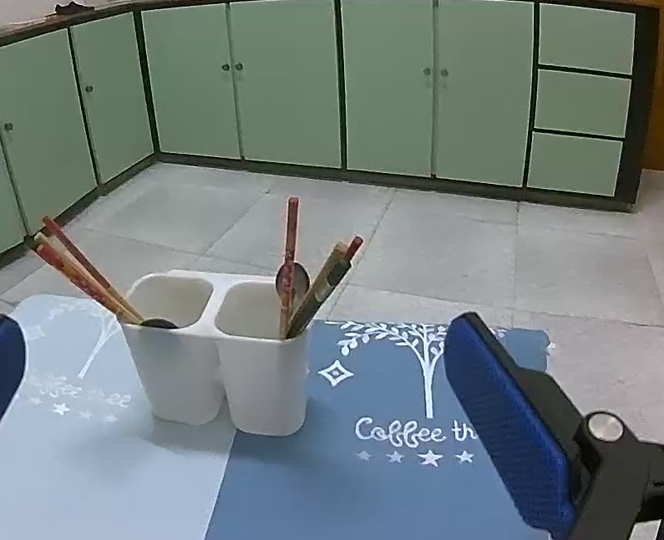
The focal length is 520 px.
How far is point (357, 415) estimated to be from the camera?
18.00 inches

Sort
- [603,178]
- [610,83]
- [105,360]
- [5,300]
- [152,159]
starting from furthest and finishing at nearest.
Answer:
[152,159], [603,178], [610,83], [5,300], [105,360]

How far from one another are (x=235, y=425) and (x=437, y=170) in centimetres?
166.6

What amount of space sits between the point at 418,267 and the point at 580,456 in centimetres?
150.0

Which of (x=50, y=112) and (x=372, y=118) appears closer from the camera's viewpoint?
(x=50, y=112)

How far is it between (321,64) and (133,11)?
35.73 inches

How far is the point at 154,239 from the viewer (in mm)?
1728

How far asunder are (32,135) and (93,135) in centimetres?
35.4

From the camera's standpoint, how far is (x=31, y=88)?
1487 millimetres

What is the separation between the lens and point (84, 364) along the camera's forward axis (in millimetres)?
495

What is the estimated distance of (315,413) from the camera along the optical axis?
46.0cm

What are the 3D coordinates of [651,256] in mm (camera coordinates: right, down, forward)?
(1124, 7, 1539)

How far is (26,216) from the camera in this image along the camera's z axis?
1.60 metres

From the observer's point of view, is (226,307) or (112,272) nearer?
(226,307)

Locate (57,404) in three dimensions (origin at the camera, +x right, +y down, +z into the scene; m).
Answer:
(-0.261, 0.144, 0.444)

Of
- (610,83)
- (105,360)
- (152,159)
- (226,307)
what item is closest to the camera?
(226,307)

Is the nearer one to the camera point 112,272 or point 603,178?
point 112,272

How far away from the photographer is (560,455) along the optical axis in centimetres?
8.0

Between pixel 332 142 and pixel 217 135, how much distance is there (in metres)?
0.54

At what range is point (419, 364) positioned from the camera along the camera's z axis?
1.669 feet

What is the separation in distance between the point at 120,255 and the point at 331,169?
36.32 inches

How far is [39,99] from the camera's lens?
154.0cm

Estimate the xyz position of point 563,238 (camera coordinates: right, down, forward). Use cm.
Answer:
(81.3, -7.7, 166.5)
